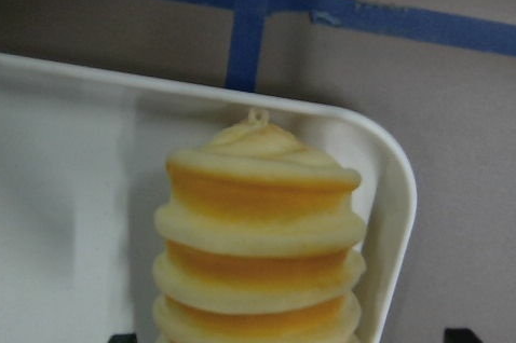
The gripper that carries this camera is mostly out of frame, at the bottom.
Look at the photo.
From the wrist cam's viewpoint, getting the tool on the white tray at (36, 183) means going up.
The lateral correction needed for the white tray is to the left.
Along where the gripper points, the separation between its tips and the white tray is 13 mm.
